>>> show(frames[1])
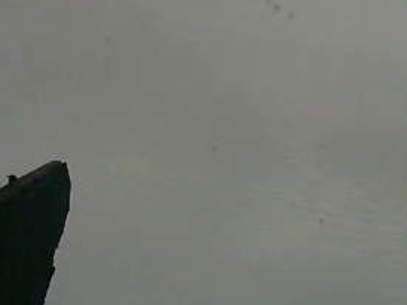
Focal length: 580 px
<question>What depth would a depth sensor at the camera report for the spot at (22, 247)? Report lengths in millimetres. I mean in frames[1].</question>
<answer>130 millimeters</answer>
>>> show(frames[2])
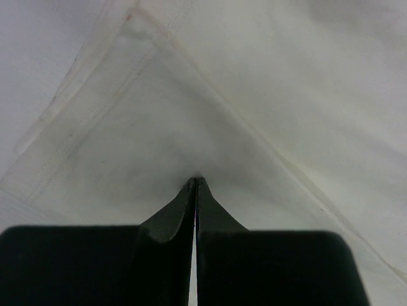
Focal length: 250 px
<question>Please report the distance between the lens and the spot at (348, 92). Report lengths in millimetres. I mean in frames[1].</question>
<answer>471 millimeters</answer>
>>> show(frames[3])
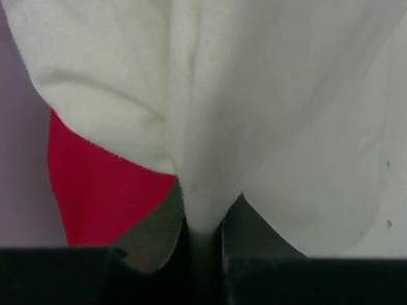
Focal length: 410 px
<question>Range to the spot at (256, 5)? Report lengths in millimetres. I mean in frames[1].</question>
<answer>486 millimeters</answer>
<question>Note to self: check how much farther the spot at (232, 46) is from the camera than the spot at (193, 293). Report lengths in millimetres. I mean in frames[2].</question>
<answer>52 millimeters</answer>
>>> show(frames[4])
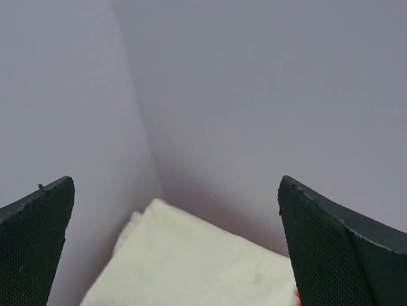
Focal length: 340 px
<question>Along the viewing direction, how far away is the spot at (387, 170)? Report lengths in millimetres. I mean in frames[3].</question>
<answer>368 millimeters</answer>
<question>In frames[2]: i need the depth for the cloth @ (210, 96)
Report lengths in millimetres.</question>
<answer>131 millimeters</answer>
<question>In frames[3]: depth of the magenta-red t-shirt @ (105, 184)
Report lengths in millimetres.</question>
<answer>417 millimeters</answer>
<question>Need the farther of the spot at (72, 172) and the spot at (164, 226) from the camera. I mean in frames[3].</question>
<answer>the spot at (72, 172)</answer>
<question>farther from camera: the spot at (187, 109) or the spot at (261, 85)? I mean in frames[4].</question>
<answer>the spot at (187, 109)</answer>
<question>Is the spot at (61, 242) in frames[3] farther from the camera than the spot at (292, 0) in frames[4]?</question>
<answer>yes</answer>
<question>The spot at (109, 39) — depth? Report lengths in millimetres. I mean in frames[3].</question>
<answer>104 millimeters</answer>
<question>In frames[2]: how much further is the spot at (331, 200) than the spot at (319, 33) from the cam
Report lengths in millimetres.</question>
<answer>33 millimeters</answer>
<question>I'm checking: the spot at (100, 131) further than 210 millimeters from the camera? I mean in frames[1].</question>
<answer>yes</answer>
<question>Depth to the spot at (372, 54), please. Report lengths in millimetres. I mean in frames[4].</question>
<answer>254 millimeters</answer>
